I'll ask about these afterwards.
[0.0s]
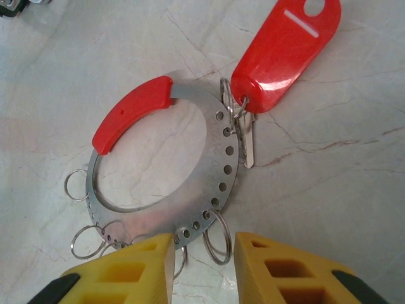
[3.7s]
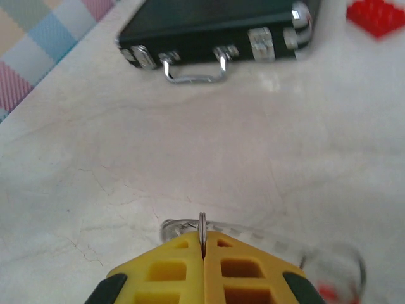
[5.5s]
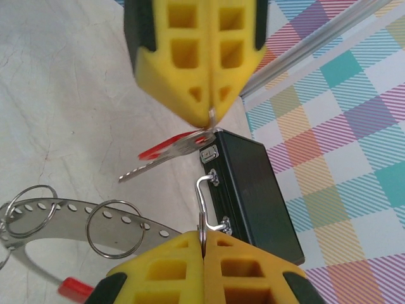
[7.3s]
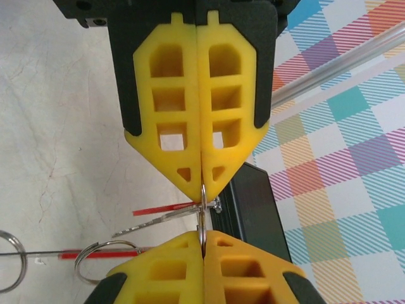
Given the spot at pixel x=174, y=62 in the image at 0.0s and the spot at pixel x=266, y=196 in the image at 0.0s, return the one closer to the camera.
The spot at pixel x=266, y=196 in the image at 0.0s, I think.

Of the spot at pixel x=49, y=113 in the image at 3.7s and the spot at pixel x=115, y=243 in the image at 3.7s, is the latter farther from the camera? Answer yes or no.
No.

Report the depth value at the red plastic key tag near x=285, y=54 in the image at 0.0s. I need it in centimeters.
The red plastic key tag near x=285, y=54 in the image at 0.0s sits about 9 cm away.

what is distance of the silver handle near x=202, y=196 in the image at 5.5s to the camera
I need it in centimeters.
46 cm from the camera.

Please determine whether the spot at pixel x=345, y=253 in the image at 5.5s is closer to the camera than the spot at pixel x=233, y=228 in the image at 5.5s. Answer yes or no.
No.

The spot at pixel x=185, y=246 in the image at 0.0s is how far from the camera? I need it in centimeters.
Somewhere near 12 cm.

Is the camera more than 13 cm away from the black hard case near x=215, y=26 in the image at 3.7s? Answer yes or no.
Yes.

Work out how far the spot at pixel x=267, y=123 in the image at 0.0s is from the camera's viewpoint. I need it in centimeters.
Roughly 10 cm.

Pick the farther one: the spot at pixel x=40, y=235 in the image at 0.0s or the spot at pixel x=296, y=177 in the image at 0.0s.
The spot at pixel x=40, y=235 in the image at 0.0s is deeper.

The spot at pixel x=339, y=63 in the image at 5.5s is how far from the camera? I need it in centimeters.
The depth is 71 cm.

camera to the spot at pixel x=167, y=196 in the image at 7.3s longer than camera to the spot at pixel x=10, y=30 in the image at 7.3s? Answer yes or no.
Yes.

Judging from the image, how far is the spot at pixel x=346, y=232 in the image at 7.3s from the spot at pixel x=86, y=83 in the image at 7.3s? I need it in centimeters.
Best guess: 63 cm.

